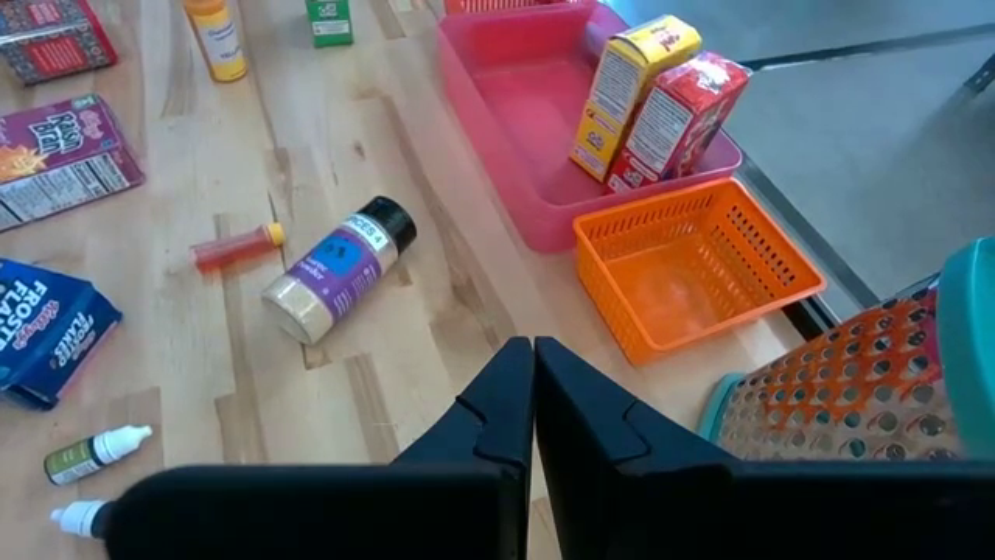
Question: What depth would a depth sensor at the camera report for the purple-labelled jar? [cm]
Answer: about 31.8 cm

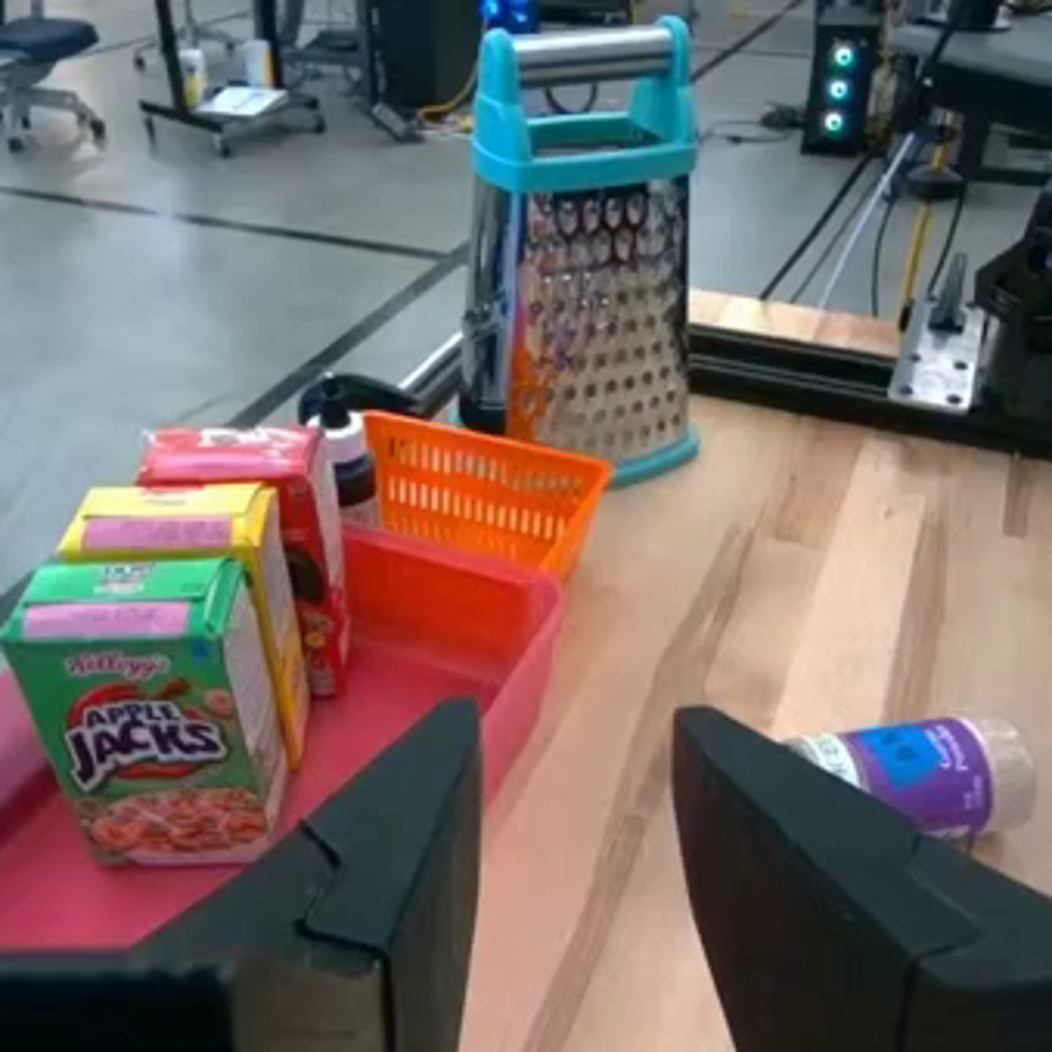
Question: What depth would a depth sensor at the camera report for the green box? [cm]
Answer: about 32.4 cm

